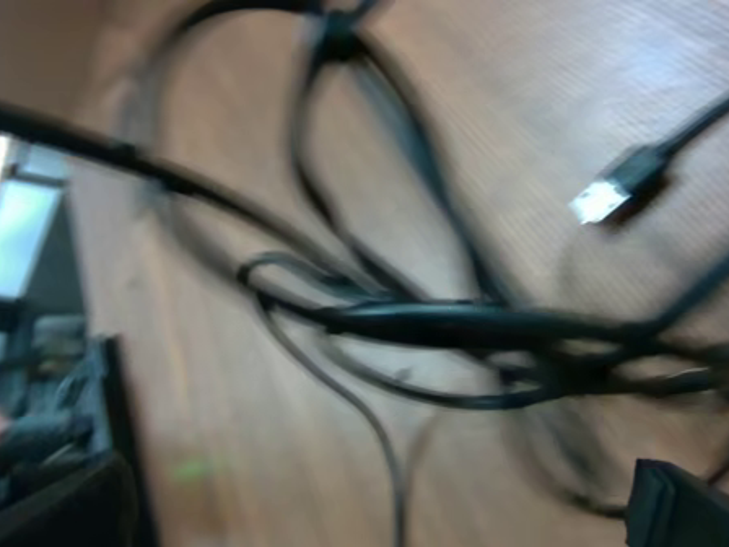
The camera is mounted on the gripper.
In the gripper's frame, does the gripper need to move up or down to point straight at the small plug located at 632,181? Up.
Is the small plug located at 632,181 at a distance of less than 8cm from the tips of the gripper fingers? Nope.
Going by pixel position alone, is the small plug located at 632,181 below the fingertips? Nope.
